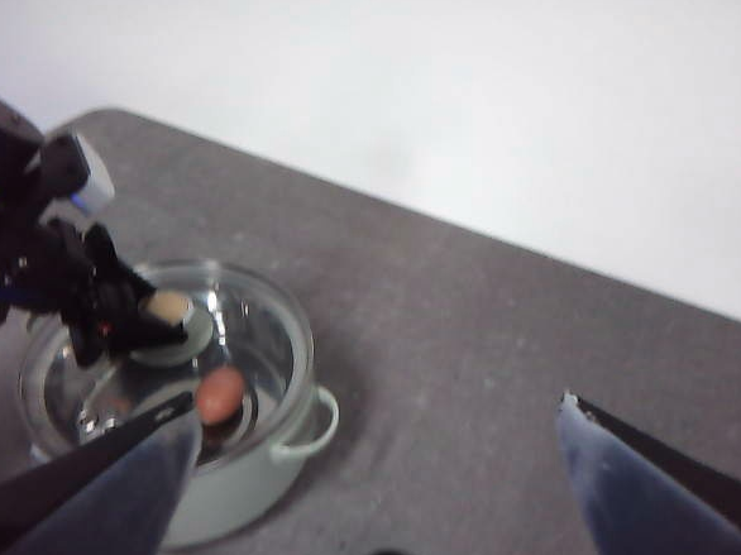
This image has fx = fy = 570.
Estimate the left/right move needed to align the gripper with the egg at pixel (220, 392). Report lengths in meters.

I'd say 0.140 meters left.

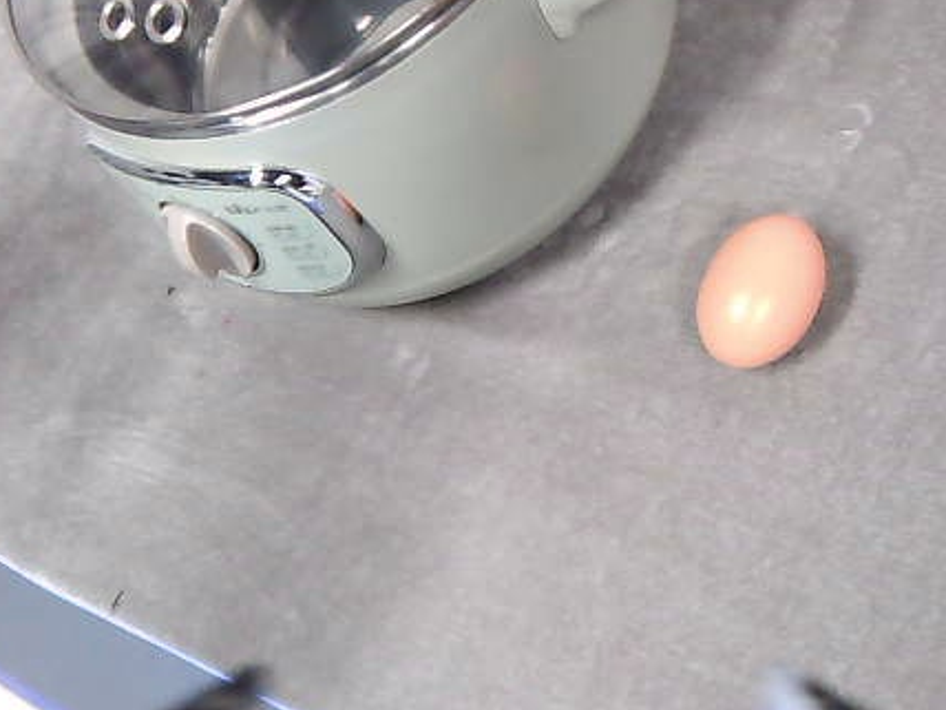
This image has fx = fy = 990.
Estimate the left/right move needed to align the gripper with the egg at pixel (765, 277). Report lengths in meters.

I'd say 0.088 meters right.

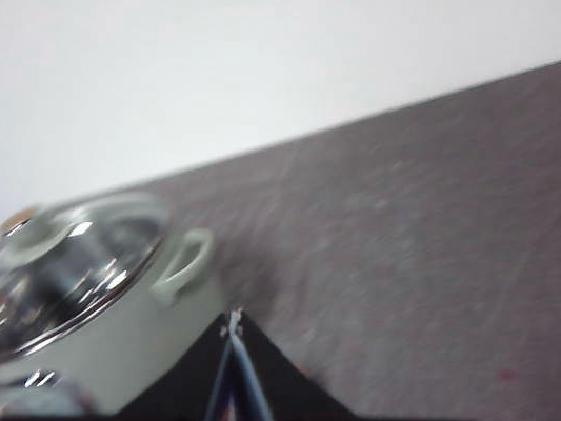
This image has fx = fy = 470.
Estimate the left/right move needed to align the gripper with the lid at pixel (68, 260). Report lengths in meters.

I'd say 0.151 meters left.

